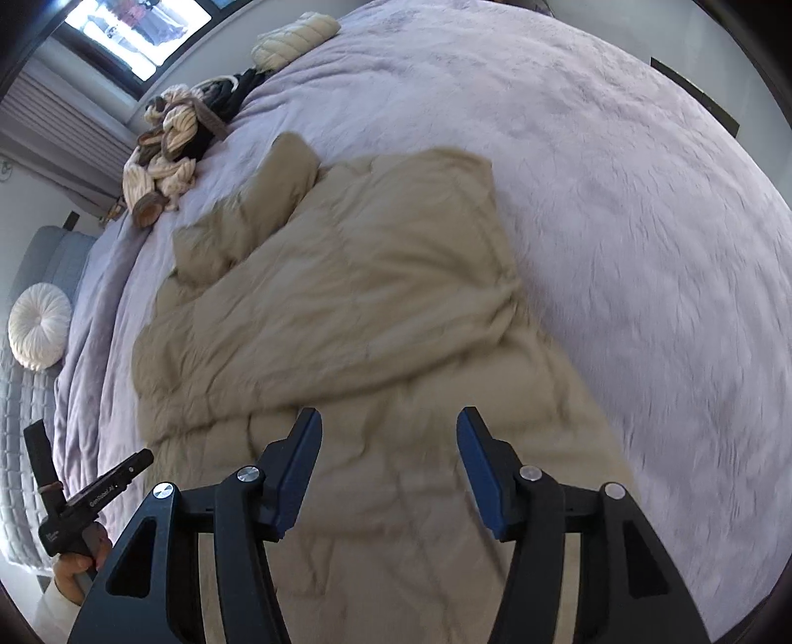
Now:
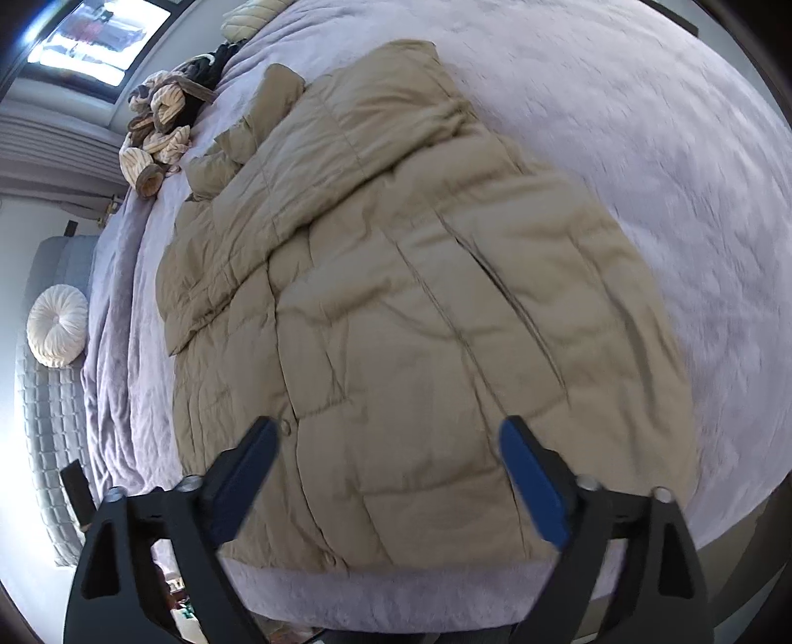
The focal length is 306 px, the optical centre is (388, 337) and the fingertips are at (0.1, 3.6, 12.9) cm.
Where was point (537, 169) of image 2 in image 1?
[581, 422]
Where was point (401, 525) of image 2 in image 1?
out of view
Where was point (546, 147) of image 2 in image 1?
[597, 366]
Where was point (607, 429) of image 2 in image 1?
out of view
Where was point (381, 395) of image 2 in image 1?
[361, 607]
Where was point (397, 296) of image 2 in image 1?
[389, 545]
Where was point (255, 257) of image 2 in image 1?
[235, 408]
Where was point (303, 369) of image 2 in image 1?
[283, 556]
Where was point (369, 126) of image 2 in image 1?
[388, 299]
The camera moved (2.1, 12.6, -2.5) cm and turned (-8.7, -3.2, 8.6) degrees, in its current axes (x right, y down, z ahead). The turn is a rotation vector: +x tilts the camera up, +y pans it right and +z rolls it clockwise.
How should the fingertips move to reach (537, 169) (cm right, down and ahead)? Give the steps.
Same point in image 1: (581, 422)
Lens distortion: too large to triangulate
Estimated depth ≈ 17.4 cm
Right of the camera ≈ 10.6 cm
Down from the camera ≈ -12.0 cm
From the fingertips = (right, down, depth) − fingertips = (10.6, -12.0, 17.4) − (0.1, 3.6, 12.9) = (10.5, -15.6, 4.5) cm
Between the fingers? no
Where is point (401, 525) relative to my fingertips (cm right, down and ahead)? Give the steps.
Same point in image 1: out of view, so can't triangulate
Estimated depth ≈ 17.1 cm
Right of the camera ≈ 0.8 cm
Down from the camera ≈ 12.1 cm
From the fingertips = (right, down, depth) − fingertips = (0.8, 12.1, 17.1) − (0.1, 3.6, 12.9) = (0.7, 8.5, 4.2) cm
Between the fingers? no
